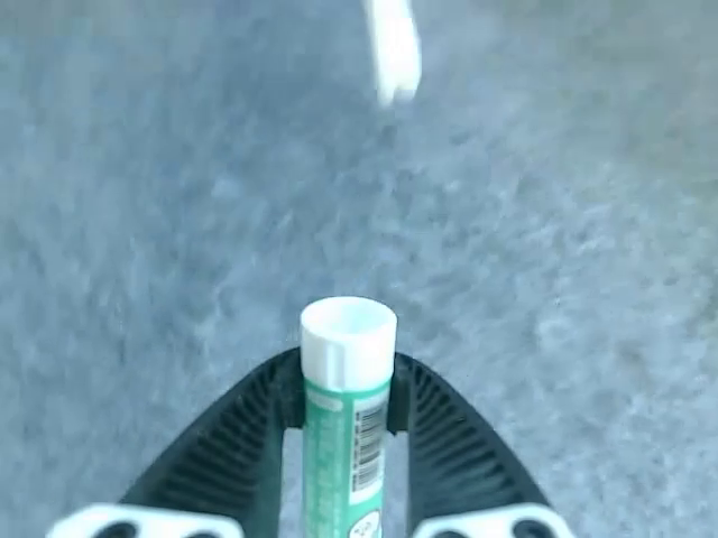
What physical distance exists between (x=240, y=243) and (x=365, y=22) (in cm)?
10.4

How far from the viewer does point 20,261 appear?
19.3 centimetres

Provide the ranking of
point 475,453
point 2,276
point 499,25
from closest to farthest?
point 475,453
point 2,276
point 499,25

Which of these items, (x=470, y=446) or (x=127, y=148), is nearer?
(x=470, y=446)

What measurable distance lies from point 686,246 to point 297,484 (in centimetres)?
18.5

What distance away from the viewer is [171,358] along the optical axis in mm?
193

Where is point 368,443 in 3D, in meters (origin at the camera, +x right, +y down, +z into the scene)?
(-0.001, 0.041, 0.118)

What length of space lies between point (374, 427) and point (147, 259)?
125 mm

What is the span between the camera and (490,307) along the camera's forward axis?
0.204 m

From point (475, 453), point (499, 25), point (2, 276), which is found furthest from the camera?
point (499, 25)

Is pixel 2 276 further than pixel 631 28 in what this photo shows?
No

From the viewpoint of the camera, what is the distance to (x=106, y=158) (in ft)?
0.651

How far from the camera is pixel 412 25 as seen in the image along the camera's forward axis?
0.211 metres

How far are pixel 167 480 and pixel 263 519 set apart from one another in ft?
0.054

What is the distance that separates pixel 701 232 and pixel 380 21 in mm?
161

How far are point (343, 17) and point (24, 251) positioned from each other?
0.156 m

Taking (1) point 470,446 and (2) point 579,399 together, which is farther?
(2) point 579,399

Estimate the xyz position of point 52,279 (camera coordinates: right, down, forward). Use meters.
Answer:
(-0.122, 0.004, 0.194)

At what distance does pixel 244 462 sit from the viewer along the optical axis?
8.8 cm

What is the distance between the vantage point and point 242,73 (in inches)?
8.05

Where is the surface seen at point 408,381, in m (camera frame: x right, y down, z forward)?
(0.009, 0.026, 0.117)

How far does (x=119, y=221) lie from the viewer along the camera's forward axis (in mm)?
197

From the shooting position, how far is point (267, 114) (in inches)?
8.03
